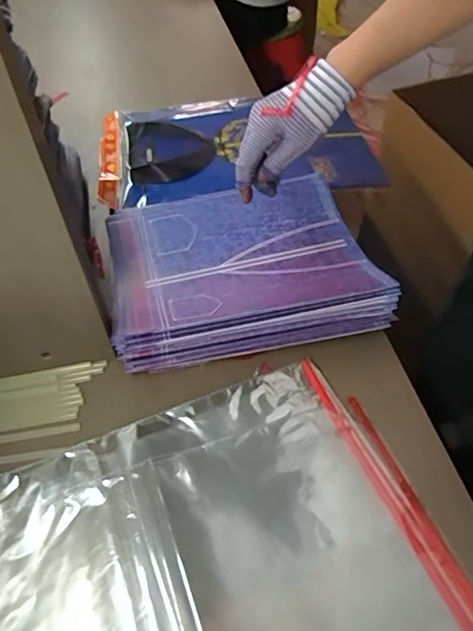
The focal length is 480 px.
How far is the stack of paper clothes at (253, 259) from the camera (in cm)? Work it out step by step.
Edges: (112, 339), (399, 285)
Physical span ≈ 34.0 cm
Span in pixels = √((399 − 112)² + (339 − 285)²) = 292 px
Distance from the camera = focal length × physical span / span in pixels = 480 × 34.0 / 292 = 55.9 cm
